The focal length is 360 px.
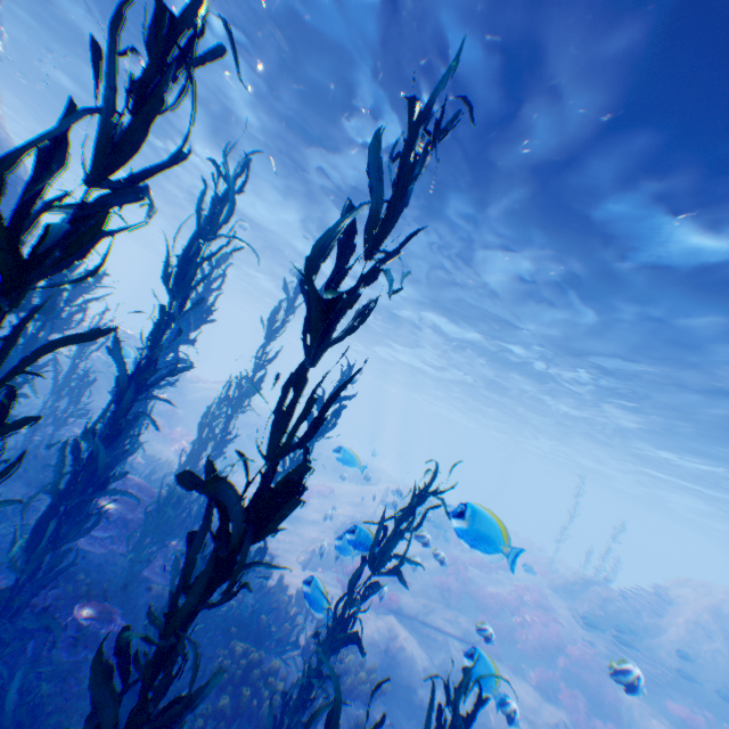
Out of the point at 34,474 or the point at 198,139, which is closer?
the point at 34,474

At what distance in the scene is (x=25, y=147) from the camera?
6.23 ft

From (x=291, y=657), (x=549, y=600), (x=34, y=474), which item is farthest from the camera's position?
(x=549, y=600)

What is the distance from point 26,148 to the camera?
1.89 metres

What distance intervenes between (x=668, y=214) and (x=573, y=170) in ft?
7.15

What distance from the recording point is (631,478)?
36.7m

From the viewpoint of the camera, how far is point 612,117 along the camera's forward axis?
647 cm

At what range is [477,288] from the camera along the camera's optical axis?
48.8 feet

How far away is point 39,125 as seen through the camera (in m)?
22.8

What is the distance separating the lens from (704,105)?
5664 millimetres

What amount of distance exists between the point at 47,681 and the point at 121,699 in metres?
4.54

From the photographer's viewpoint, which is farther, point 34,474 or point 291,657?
point 34,474

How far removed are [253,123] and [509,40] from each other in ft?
28.2

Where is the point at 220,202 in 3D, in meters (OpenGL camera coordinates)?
(-2.06, 2.32, -5.21)

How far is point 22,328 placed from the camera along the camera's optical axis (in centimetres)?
246

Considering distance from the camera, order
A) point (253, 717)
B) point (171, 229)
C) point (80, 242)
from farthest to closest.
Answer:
point (171, 229) → point (253, 717) → point (80, 242)

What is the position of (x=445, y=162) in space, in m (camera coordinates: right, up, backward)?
(2.08, 5.17, -9.33)

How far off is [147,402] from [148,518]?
272 cm

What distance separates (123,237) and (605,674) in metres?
65.7

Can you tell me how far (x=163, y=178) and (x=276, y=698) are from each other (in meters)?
24.0

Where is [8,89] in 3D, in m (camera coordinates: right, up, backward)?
(-19.06, 14.73, -19.52)

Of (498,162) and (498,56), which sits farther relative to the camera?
(498,162)

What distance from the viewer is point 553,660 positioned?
50.9 ft
